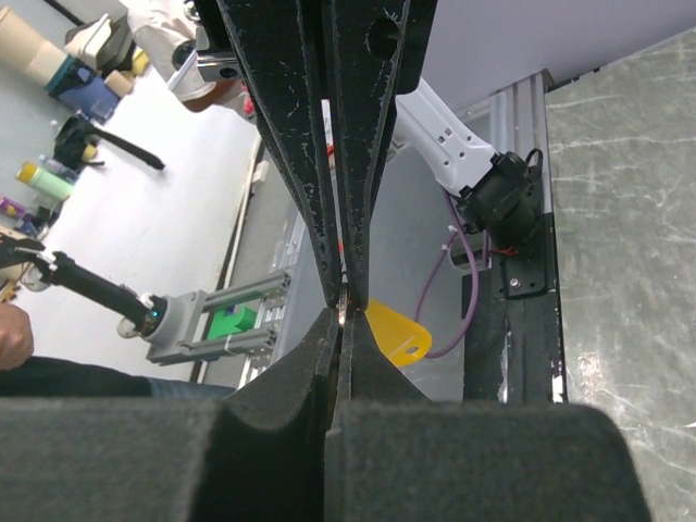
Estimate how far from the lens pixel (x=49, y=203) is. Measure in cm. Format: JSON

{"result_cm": 236.1}

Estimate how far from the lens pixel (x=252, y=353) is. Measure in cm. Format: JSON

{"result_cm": 92.1}

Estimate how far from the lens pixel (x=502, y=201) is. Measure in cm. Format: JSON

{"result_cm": 52.8}

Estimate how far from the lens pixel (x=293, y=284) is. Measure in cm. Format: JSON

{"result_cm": 92.0}

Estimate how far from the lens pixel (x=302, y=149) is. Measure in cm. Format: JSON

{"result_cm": 12.4}

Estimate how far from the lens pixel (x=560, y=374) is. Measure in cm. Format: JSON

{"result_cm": 50.7}

